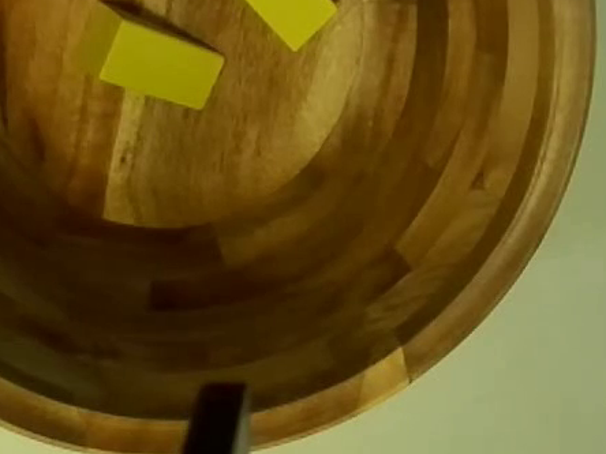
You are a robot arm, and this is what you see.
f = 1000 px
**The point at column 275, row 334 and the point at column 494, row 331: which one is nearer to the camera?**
the point at column 275, row 334

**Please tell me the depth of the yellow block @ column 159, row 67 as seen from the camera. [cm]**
46.8 centimetres

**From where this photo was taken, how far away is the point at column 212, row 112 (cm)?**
49.7 centimetres

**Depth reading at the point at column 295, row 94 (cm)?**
50.5 centimetres

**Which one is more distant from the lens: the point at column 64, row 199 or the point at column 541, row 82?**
the point at column 64, row 199

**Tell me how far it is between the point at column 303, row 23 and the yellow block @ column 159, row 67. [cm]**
7.0 centimetres

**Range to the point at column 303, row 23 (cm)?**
47.8 centimetres

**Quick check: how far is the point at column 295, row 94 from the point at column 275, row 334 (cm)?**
12.2 centimetres

